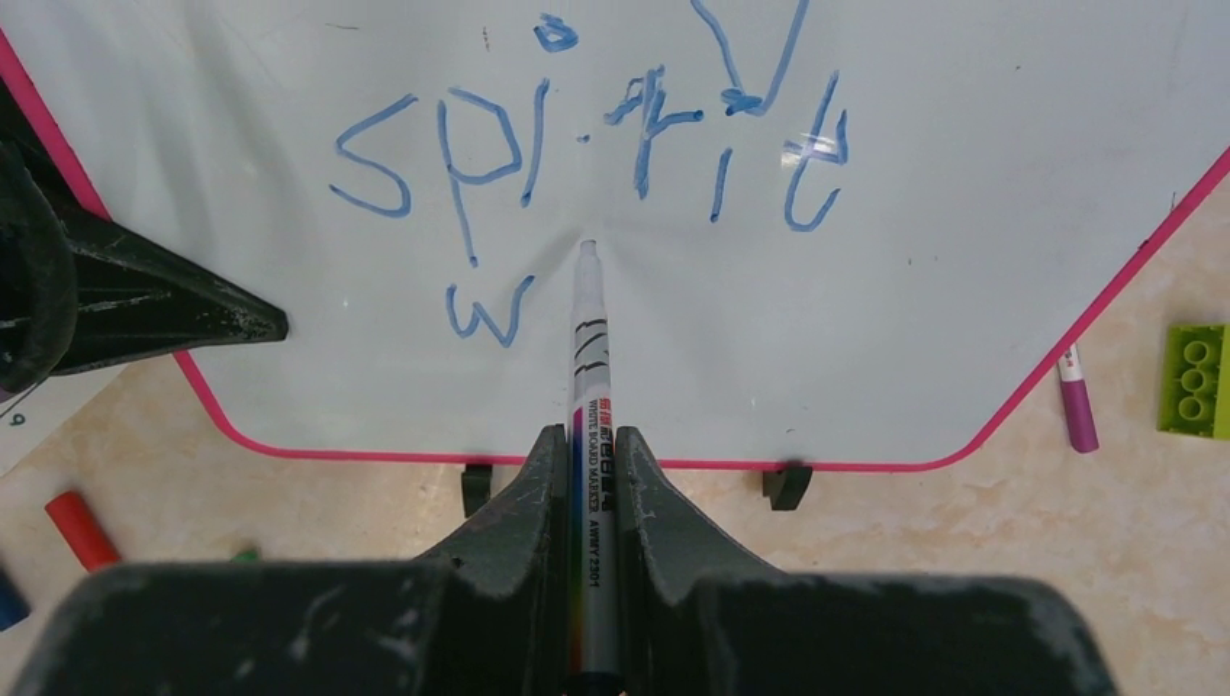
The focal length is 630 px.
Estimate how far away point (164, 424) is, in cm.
29.5
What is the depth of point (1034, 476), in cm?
35.3
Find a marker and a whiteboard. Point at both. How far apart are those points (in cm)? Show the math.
Marker: at (1082, 431), depth ≈ 34.5 cm
Whiteboard: at (869, 181), depth ≈ 18.9 cm
Gap in the image plane ≈ 20.7 cm
Depth gap = 34.5 − 18.9 = 15.6 cm
Straight-line distance = √(gap in the image plane² + depth gap²) = √(20.7² + 15.6²) = 25.9 cm
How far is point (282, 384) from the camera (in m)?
0.251
